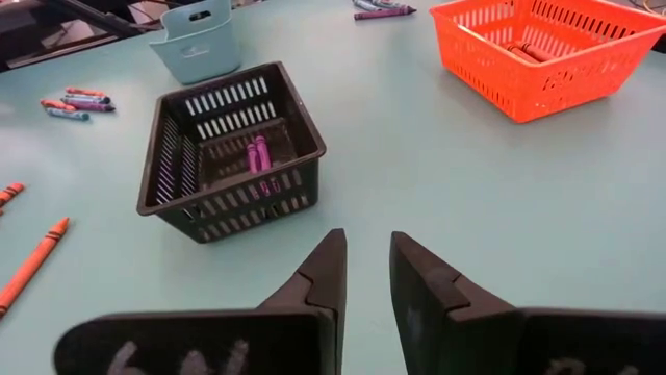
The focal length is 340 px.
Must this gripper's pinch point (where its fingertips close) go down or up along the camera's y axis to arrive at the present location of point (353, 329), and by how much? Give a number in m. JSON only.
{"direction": "down", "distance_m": 0.053}

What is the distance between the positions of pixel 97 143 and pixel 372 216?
0.32m

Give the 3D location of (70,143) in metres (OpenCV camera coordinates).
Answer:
(-0.300, -0.053, 0.378)

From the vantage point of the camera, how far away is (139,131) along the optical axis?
369mm

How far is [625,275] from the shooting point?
0.561ft

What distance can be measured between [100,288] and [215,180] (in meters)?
0.11

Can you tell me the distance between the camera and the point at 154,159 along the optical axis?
22.5cm

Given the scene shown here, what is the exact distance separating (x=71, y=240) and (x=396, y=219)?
249mm

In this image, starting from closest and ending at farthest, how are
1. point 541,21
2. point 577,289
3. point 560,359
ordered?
point 560,359
point 577,289
point 541,21

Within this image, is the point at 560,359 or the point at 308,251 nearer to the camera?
the point at 560,359

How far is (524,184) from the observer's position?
0.22 meters

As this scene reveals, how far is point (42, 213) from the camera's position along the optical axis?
0.29 m

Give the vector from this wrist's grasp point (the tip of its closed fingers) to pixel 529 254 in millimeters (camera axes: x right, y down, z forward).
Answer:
(95, 17, 79)

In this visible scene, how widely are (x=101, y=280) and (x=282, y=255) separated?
126 mm

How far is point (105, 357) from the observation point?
0.04m

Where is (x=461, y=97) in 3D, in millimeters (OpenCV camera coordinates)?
(112, -85, 310)

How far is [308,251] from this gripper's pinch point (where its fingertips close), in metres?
0.11

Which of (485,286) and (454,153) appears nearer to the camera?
(485,286)

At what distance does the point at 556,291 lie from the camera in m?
0.17

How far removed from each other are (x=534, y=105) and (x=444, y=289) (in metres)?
0.24

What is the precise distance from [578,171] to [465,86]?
0.13 m

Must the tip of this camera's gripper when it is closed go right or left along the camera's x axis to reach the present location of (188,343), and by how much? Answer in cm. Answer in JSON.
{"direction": "left", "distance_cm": 2.7}

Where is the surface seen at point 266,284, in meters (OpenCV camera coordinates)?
(-0.042, 0.056, 0.203)

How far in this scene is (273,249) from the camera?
221 millimetres

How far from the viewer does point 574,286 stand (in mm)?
171

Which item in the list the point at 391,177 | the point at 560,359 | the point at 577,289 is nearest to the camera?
the point at 560,359
